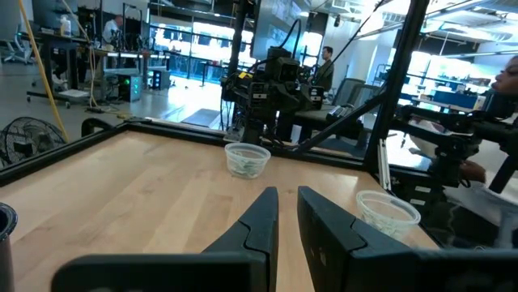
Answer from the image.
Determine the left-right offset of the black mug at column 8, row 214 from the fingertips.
Left by 23 cm
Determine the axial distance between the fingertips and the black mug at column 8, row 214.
9 cm
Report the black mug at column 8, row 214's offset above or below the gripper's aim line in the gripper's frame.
Down by 7 cm
